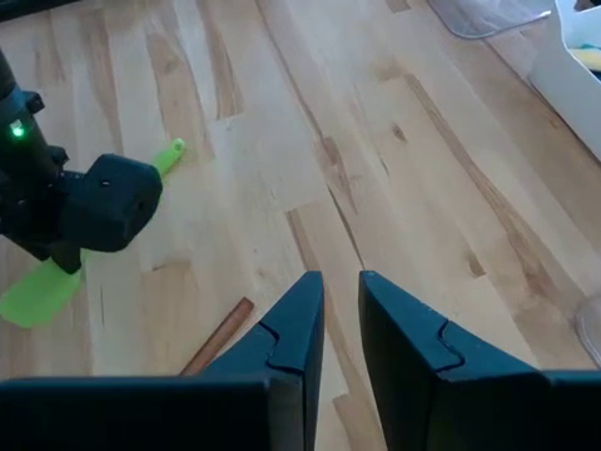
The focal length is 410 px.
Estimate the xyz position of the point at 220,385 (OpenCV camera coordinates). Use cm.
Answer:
(-0.7, 1.4, 3.5)

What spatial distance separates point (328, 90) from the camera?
42.2 centimetres

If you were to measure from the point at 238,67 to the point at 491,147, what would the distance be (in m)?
0.277

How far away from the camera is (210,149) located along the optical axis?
40.1cm

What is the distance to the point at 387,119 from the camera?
15.62 inches

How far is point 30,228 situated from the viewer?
0.876ft

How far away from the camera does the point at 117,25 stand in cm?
51.0

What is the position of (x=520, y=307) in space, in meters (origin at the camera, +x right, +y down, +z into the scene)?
(0.164, 0.061, 0.300)

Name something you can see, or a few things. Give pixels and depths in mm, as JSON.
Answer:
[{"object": "blade", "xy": [36, 301], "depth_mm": 335}]

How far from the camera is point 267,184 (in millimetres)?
375

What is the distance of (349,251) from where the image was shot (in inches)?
13.23

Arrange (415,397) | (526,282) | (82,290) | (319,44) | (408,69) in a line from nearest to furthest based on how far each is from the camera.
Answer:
(415,397) < (526,282) < (82,290) < (408,69) < (319,44)

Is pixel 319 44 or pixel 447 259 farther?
pixel 319 44

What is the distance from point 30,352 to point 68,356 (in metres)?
0.032

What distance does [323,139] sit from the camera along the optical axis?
1.289 feet

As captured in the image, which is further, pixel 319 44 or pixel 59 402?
pixel 319 44

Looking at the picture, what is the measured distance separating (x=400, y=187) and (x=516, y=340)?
5.97 inches

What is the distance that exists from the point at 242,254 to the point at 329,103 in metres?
0.182
